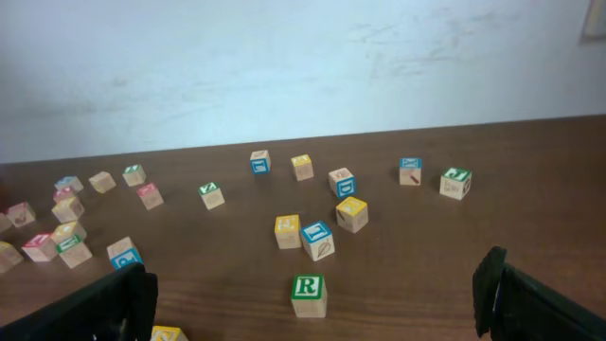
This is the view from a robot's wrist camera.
(1) The point at 551,299 — depth?
(1) 6.7 centimetres (2) 2.6 centimetres (3) 4.1 centimetres
Solution: (1)
(2) The point at 53,145 — depth?
(1) 53.0 centimetres (2) 81.2 centimetres
Solution: (2)
(3) I want to know how far the point at 274,256 is from the camera.
(1) 70.6 centimetres (2) 21.9 centimetres (3) 39.3 centimetres
Solution: (3)
(4) How far does the camera sit from the point at 575,174?
(1) 42.5 centimetres (2) 26.3 centimetres
Solution: (1)
(5) what's the real distance the point at 480,195 to the point at 551,299
(1) 8.0 centimetres (2) 23.5 centimetres (3) 13.7 centimetres (4) 40.4 centimetres
Solution: (4)
(6) How far does the point at 480,195 lie from the point of view of this shot?
(1) 68.4 centimetres (2) 42.1 centimetres (3) 26.0 centimetres
Solution: (2)
(7) What distance separates the point at 376,39 from the camera?
(1) 24.8 centimetres (2) 54.7 centimetres (3) 36.8 centimetres (4) 16.7 centimetres
Solution: (2)
(8) Range to the point at 519,264?
(1) 32.0 centimetres (2) 16.4 centimetres
Solution: (1)
